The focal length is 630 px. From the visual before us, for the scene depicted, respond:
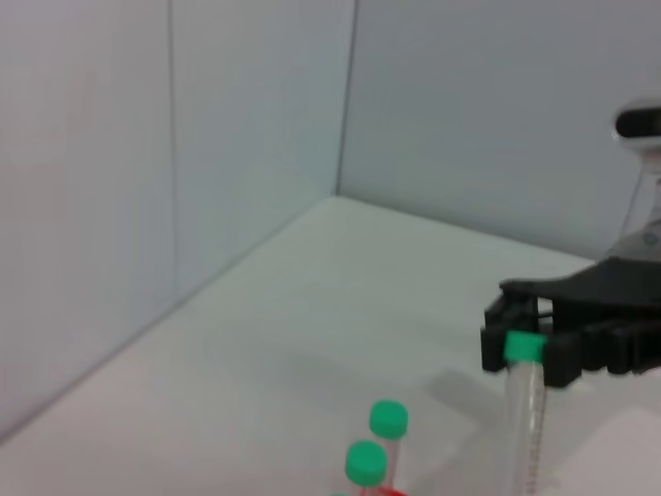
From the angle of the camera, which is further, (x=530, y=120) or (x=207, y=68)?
(x=530, y=120)

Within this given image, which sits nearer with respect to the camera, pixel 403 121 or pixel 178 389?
pixel 178 389

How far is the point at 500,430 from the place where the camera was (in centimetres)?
52.1

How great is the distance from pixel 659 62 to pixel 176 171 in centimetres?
53.9

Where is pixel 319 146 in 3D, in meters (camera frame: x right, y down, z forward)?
(-0.005, -0.137, 0.824)

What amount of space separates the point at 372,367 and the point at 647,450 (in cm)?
23.4

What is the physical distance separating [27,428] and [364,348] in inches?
11.48

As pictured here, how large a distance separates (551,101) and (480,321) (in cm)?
29.2

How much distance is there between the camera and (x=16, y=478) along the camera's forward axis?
430mm

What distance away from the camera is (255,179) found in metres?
0.695

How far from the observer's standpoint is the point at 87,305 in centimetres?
50.5

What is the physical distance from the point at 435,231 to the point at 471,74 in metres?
0.207

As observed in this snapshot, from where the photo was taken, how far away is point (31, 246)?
43.6cm

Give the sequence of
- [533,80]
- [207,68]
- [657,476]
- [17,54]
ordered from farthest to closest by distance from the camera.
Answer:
[533,80] > [207,68] > [657,476] > [17,54]

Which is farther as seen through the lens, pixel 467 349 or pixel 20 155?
pixel 467 349

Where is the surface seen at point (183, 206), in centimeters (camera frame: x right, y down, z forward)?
(-13.0, -4.1, 58.4)

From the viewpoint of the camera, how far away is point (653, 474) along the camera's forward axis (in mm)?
494

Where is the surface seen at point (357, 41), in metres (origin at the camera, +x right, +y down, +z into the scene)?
(0.045, -0.273, 0.825)

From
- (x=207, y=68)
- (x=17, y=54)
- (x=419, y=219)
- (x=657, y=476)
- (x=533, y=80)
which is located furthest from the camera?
(x=419, y=219)

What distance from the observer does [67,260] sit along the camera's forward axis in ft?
1.544

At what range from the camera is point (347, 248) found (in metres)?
0.781

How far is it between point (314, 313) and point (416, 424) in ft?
0.562

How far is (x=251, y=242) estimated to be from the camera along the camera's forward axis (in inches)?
28.69
